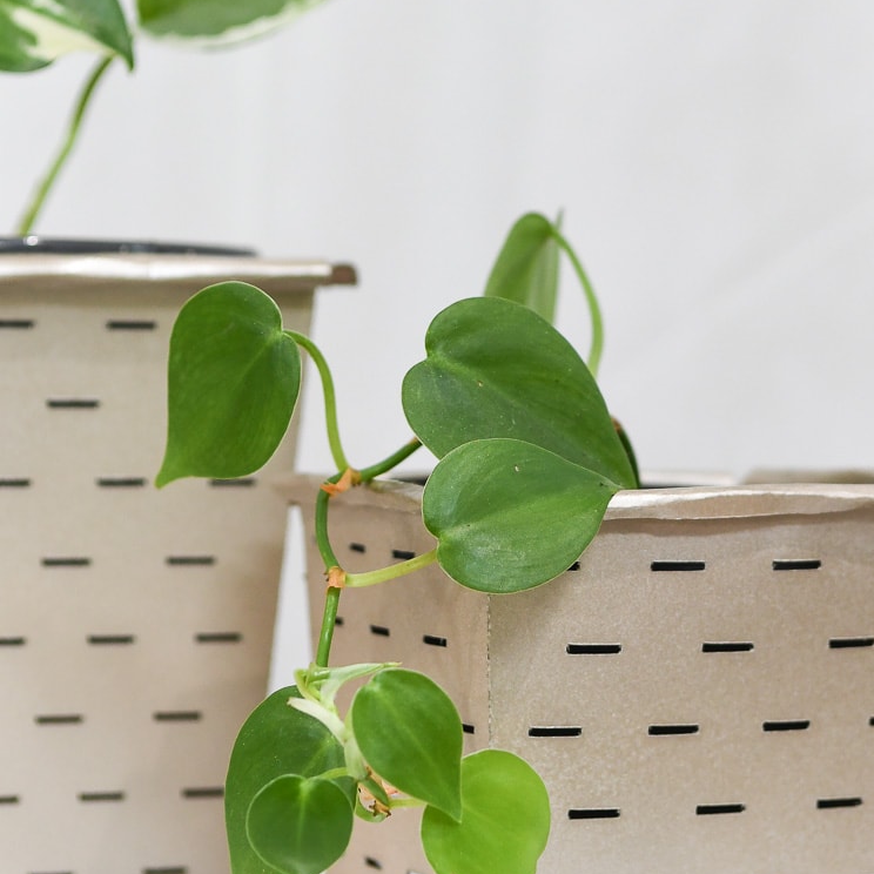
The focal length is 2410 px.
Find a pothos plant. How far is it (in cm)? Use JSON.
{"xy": [484, 542], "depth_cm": 53.3}
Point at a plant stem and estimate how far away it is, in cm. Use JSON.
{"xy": [64, 147], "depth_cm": 69.6}
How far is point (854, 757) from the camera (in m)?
0.58
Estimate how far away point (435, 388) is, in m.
0.55
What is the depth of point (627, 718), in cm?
56.1
